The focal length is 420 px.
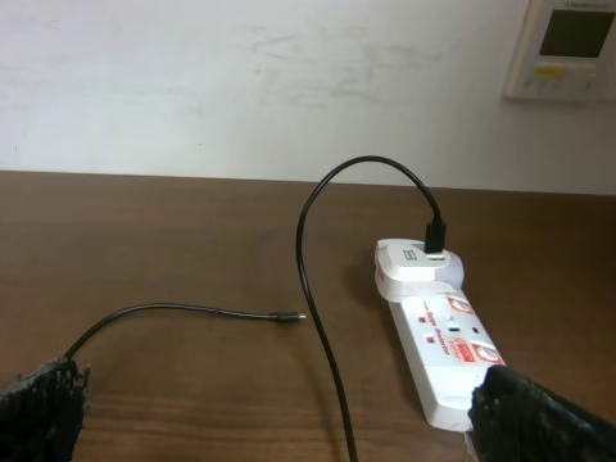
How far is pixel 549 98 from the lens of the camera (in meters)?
0.592

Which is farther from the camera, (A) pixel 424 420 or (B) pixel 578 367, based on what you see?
(B) pixel 578 367

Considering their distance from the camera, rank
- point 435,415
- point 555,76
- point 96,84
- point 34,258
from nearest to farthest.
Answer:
point 435,415 → point 34,258 → point 96,84 → point 555,76

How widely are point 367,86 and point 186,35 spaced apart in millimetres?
247

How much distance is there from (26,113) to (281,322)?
0.476 m

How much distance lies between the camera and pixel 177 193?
564mm

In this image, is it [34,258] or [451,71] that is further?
[451,71]

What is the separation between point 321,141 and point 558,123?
13.57 inches

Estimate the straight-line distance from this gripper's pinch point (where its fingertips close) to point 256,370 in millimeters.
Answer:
230

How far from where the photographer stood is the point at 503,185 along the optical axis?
2.173ft

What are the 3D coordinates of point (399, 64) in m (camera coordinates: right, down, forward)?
(0.121, -0.222, 0.561)

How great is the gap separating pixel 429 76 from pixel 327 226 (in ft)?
0.826

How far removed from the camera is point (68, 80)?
532 millimetres

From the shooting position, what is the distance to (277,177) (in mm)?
627

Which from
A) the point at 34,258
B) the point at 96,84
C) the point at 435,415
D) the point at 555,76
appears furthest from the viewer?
the point at 555,76

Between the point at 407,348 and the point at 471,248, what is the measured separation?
217mm

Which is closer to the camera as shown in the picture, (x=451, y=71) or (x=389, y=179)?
(x=451, y=71)

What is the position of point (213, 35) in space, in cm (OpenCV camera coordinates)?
(-12.1, -25.0, 52.3)

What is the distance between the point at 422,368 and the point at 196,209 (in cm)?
34.3

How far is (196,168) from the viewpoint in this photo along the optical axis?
1.997ft

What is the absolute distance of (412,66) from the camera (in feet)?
1.846

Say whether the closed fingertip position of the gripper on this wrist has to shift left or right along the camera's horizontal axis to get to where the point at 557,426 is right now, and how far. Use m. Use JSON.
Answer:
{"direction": "right", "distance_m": 0.047}

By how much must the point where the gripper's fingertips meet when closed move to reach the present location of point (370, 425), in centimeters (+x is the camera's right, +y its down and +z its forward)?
(4.7, 9.5, 18.5)

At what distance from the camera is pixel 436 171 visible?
2.105 ft

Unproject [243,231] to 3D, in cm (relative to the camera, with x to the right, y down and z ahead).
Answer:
(-7.7, 0.1, 48.9)

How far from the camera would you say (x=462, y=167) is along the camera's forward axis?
2.108ft

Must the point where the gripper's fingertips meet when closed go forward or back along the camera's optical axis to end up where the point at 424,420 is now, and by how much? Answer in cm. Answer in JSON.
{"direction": "forward", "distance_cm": 19.4}
